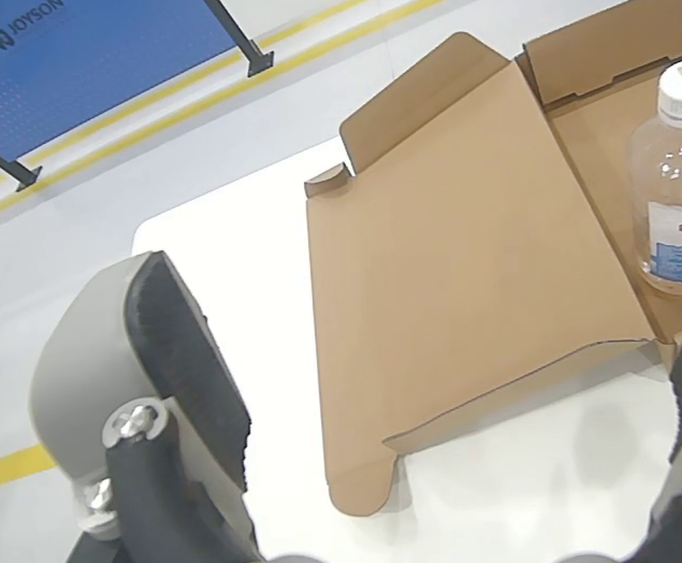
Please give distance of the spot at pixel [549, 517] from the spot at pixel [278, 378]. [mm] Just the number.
263

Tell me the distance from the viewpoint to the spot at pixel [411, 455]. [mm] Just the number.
398

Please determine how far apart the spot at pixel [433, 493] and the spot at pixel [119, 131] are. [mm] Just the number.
2787

